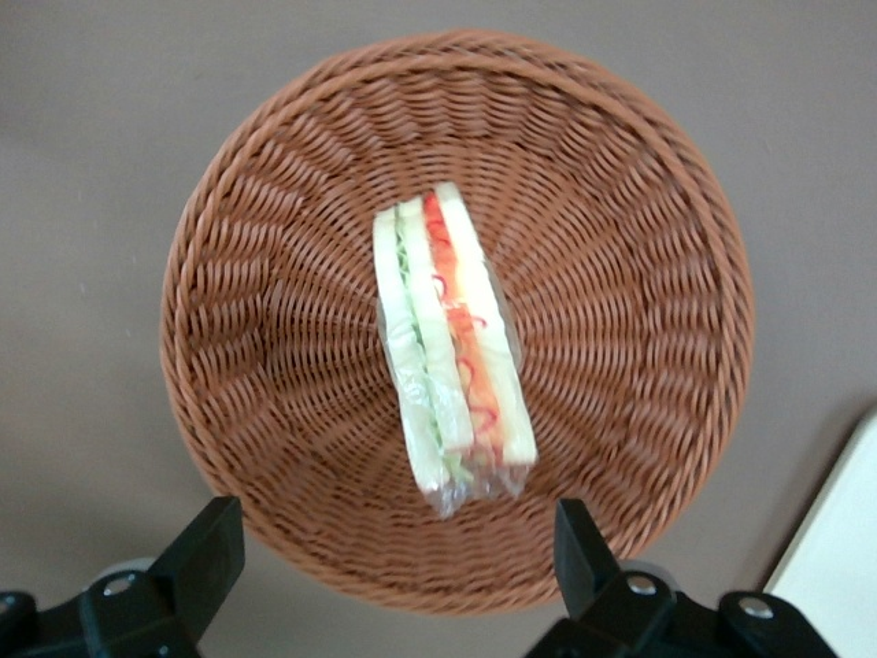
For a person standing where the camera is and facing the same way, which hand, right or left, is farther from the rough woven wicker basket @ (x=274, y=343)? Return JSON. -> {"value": "right"}
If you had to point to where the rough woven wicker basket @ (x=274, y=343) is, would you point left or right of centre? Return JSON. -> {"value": "left"}
